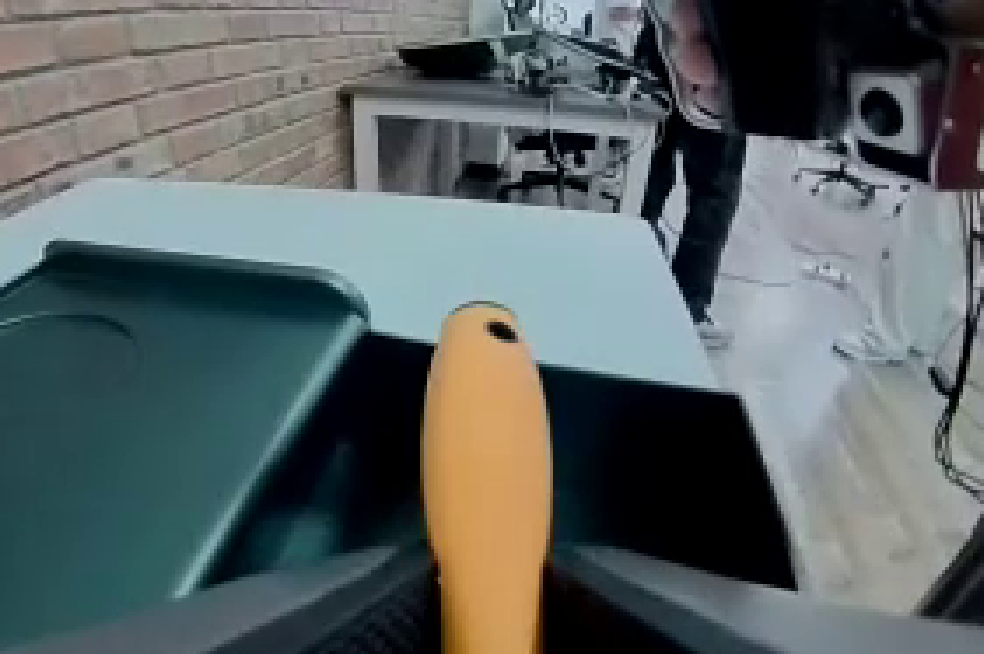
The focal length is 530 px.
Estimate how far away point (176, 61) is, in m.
0.71
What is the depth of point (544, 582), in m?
0.10
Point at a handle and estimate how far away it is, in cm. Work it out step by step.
Location: (488, 445)
Endpoints: (428, 522), (547, 517)
Span in pixels = sqrt((547 - 428)^2 + (522 - 517)^2) = 119 px
Real span: about 2.5 cm
Distance from the camera = focal length * real span / span in pixels = 530 * 2.5 / 119 = 11.1 cm
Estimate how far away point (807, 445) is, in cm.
123.7
